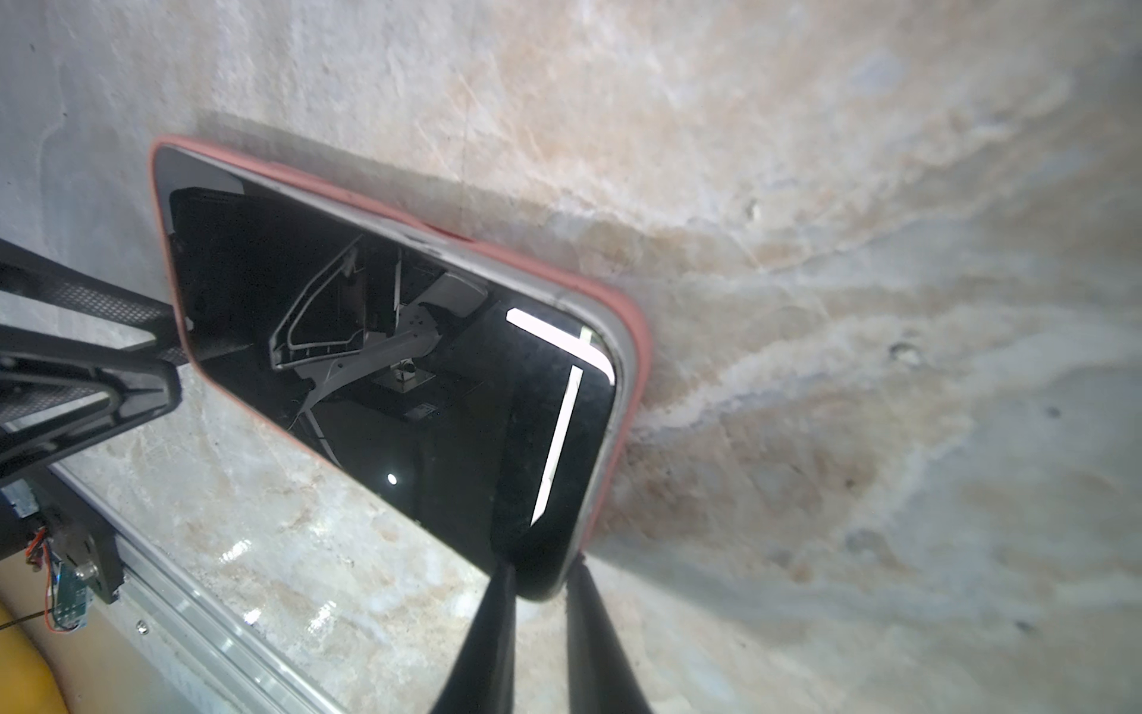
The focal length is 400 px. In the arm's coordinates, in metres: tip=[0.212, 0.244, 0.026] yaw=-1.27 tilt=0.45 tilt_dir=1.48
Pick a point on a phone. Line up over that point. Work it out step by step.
Phone: pixel (446, 363)
Where the gripper would land: (536, 586)
Offset right in the picture ~ -0.021 m
Offset up in the picture ~ 0.050 m
Picture right, in the arm's axes = (cos(yaw), sin(yaw)) = (cos(-1.27), sin(-1.27)) = (0.296, -0.955)
Picture up, in the arm's axes = (-sin(yaw), cos(yaw)) = (0.955, 0.296)
Move = offset right * picture right + offset up * picture up = -0.021 * (0.296, -0.955) + 0.050 * (0.955, 0.296) = (0.042, 0.035) m
New position = tip + move = (0.212, 0.244) + (0.042, 0.035) = (0.254, 0.279) m
Distance to move = sqrt(0.042**2 + 0.035**2) = 0.055 m
Lined up to begin with (within 0.02 m)? 0.055 >= 0.02, so no
